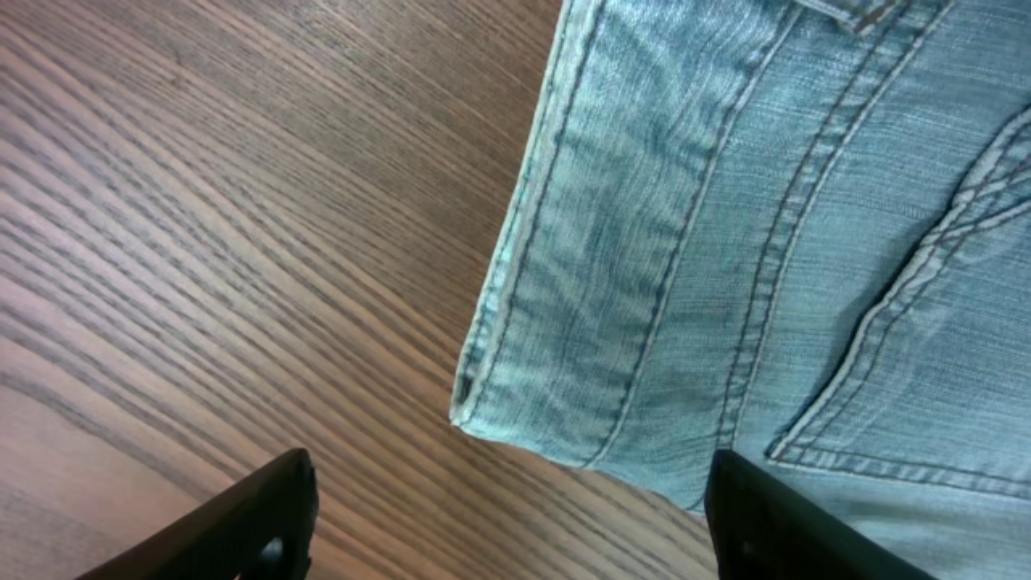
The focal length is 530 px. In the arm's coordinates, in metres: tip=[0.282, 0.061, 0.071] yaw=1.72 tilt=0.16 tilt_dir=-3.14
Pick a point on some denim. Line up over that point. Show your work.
Denim: pixel (757, 295)
Where the gripper would land: (508, 319)
Offset right in the picture: about 0.084 m
Offset up in the picture: about 0.008 m
Picture right, in the arm's axes = (cos(yaw), sin(yaw)) = (cos(1.72), sin(1.72)) = (-0.149, 0.989)
Picture up, in the arm's axes = (-sin(yaw), cos(yaw)) = (-0.989, -0.149)
Move = offset right * picture right + offset up * picture up = 0.084 * (-0.149, 0.989) + 0.008 * (-0.989, -0.149) = (-0.020, 0.082) m
New position = tip + move = (0.282, 0.061) + (-0.020, 0.082) = (0.262, 0.143) m
Length of the move = sqrt((-0.020)^2 + 0.082^2) = 0.084 m
Lined up before the move (within 0.02 m)? 0.084 >= 0.02, so no
